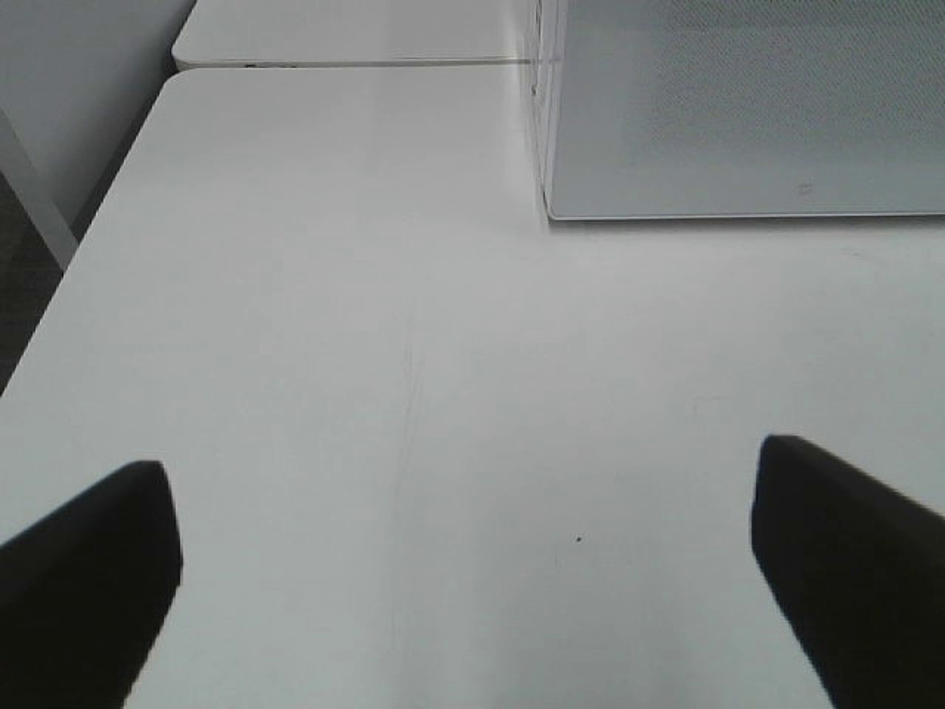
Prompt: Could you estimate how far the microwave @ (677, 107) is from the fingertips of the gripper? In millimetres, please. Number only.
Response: 401

